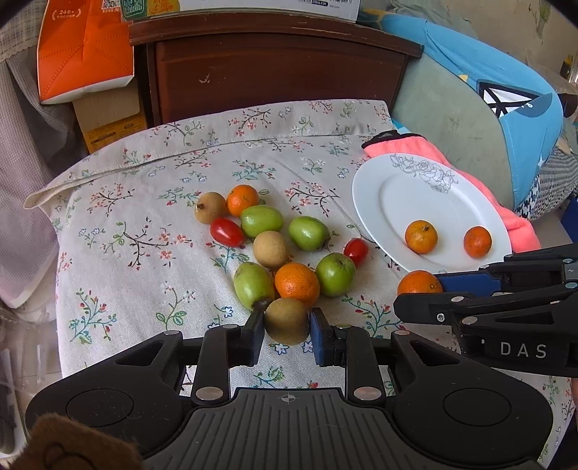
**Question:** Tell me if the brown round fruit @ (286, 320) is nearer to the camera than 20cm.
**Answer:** yes

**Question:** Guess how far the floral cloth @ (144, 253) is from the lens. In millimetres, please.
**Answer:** 208mm, roughly.

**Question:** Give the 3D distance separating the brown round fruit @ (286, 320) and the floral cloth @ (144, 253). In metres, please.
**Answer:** Somewhere around 0.145m.

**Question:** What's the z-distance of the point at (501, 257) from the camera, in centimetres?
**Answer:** Its depth is about 23.3cm.

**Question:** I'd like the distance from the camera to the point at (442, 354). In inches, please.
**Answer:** Its depth is about 2.9in.

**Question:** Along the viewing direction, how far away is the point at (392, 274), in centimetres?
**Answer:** Maybe 22.1cm.

